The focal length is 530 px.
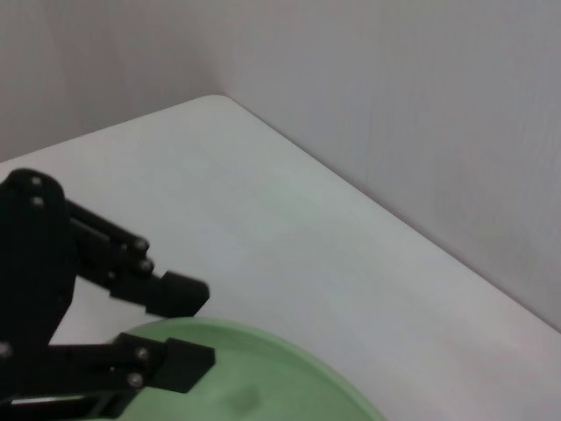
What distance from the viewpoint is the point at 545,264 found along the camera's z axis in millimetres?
428

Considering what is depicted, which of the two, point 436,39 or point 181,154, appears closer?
point 436,39

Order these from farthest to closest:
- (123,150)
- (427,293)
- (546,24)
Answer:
(123,150) → (427,293) → (546,24)

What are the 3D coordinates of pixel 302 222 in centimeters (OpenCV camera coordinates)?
(1.7, 1.1, 54.7)

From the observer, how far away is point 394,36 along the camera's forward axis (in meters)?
0.451

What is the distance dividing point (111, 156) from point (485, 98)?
0.432 meters

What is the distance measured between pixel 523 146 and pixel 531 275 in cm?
11.6

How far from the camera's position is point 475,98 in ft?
1.353

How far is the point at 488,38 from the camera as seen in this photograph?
38.1cm

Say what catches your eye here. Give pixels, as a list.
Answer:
- plate (263, 386)

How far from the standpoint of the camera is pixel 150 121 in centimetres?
70.4

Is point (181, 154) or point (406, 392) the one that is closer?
point (406, 392)

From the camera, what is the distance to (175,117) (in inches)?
28.03

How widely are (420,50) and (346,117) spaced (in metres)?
0.130

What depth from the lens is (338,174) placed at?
61.2 centimetres

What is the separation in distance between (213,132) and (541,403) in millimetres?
471

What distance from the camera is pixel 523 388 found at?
0.402 m

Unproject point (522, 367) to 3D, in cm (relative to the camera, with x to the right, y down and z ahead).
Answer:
(18.3, 12.0, 41.5)
